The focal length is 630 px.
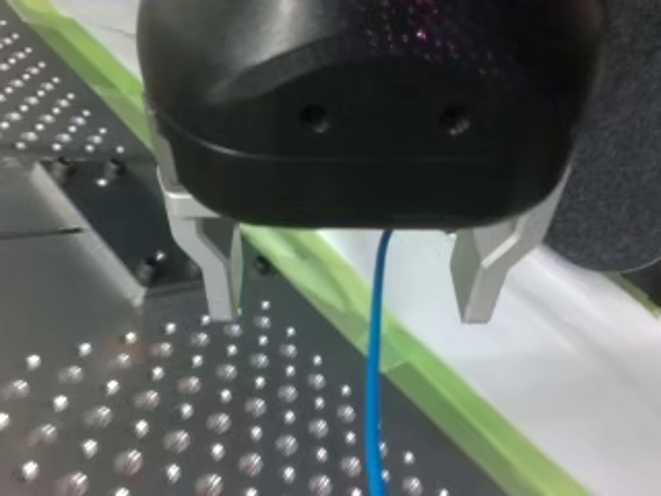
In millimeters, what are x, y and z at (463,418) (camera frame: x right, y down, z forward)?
(66, 85, 313)

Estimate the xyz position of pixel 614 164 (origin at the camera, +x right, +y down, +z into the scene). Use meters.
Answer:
(0.241, -0.071, 0.549)

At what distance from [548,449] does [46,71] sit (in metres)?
0.38

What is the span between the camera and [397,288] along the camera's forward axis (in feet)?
1.29

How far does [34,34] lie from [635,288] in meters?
0.60

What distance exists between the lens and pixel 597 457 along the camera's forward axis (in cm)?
35.1

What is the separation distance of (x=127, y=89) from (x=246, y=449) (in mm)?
309

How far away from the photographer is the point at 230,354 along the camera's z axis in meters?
0.27

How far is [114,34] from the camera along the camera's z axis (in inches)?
20.95

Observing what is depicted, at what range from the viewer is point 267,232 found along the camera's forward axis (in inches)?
14.33

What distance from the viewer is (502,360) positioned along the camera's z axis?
0.39 m

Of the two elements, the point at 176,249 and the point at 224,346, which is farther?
the point at 176,249

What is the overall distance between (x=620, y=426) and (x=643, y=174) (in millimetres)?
236

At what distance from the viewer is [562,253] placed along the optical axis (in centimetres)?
59.4

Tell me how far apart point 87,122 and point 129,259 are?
139mm

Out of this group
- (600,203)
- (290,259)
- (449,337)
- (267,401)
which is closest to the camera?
(267,401)

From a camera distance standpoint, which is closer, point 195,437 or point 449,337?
point 195,437

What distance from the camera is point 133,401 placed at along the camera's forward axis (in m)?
0.22

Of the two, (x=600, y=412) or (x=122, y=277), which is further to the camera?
(x=600, y=412)

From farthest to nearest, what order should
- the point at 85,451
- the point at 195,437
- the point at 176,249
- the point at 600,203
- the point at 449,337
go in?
the point at 600,203, the point at 449,337, the point at 176,249, the point at 195,437, the point at 85,451

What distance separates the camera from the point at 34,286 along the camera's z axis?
246 millimetres

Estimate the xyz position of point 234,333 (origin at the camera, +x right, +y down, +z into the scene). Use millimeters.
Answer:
(-44, 40, 286)

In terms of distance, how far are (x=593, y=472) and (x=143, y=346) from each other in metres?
0.24
